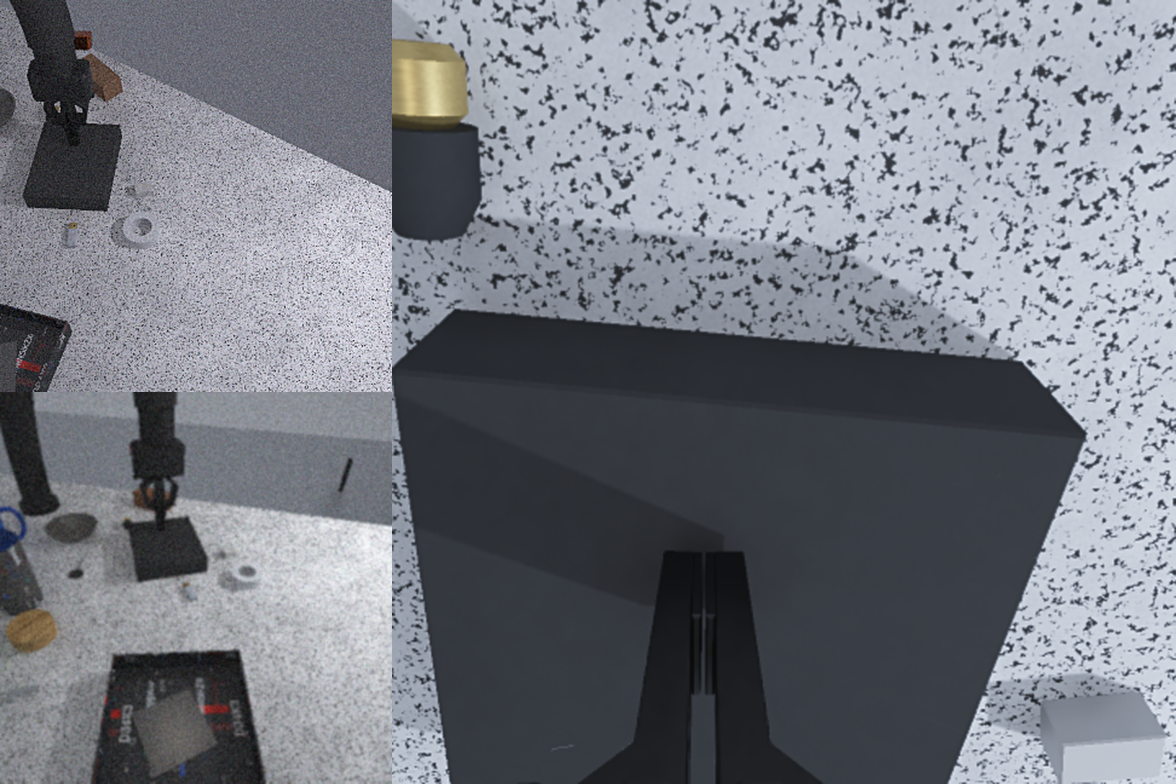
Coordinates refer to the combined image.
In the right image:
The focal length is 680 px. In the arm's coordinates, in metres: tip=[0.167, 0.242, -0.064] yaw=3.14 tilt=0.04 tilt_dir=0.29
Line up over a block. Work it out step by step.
Block: at (1101, 737)
Spot straight below the gripper: (704, 579)
Offset right in the image ≈ 0.111 m
Offset up in the image ≈ -0.072 m
Image right, in the arm's axes = (cos(yaw), sin(yaw)) = (cos(3.14), sin(3.14)) = (-1.000, 0.002)
Image up, in the arm's axes = (-sin(yaw), cos(yaw)) = (-0.002, -1.000)
Move = offset right × image right + offset up × image up = 0.111 × (-1.000, 0.002) + (-0.072) × (-0.002, -1.000) = (-0.111, 0.072) m
New position = tip + move = (0.167, 0.242) + (-0.111, 0.072) = (0.056, 0.314) m
Length of the move = √((-0.111)² + 0.072²) = 0.132 m
Already lined up (within 0.02 m)? 0.132 ≥ 0.02, so no
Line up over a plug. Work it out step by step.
Plug: at (420, 139)
Spot straight below the gripper: (704, 579)
Offset right in the image ≈ -0.050 m
Offset up in the image ≈ 0.087 m
Image right, in the arm's axes = (cos(yaw), sin(yaw)) = (cos(3.14), sin(3.14)) = (-1.000, 0.002)
Image up, in the arm's axes = (-sin(yaw), cos(yaw)) = (-0.002, -1.000)
Move = offset right × image right + offset up × image up = -0.050 × (-1.000, 0.002) + 0.087 × (-0.002, -1.000) = (0.050, -0.087) m
New position = tip + move = (0.167, 0.242) + (0.050, -0.087) = (0.217, 0.155) m
Length of the move = √(0.050² + (-0.087)²) = 0.100 m
Already lined up (within 0.02 m)? 0.100 ≥ 0.02, so no
